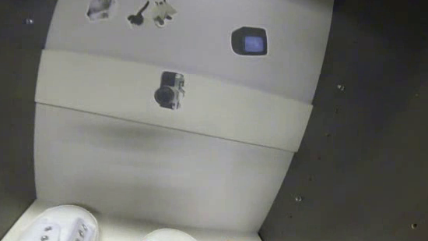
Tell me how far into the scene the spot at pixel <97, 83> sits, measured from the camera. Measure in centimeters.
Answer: about 26.7 centimeters
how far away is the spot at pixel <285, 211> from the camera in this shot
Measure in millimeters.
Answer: about 308 millimeters
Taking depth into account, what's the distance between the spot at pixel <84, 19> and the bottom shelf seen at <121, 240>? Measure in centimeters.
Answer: about 31.1 centimeters
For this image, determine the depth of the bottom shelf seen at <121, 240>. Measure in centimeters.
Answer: about 27.0 centimeters
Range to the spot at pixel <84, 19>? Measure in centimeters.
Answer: about 24.9 centimeters
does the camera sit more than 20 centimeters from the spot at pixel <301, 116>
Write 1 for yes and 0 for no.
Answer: 1
